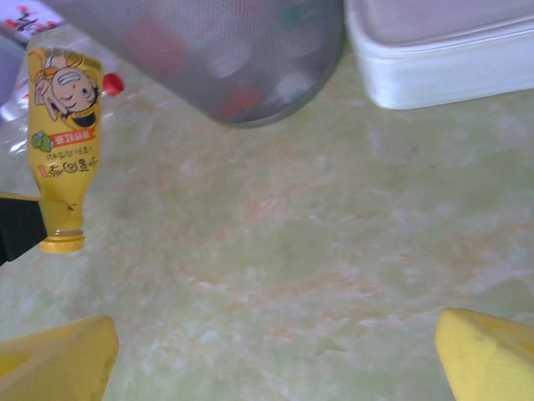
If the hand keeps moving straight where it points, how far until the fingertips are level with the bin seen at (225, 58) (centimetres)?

22.3

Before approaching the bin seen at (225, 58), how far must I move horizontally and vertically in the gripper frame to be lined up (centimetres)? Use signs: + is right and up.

(-3.8, 6.7)

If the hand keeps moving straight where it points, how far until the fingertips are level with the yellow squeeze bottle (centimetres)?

24.0

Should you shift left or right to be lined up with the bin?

left

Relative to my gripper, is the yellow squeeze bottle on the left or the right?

left

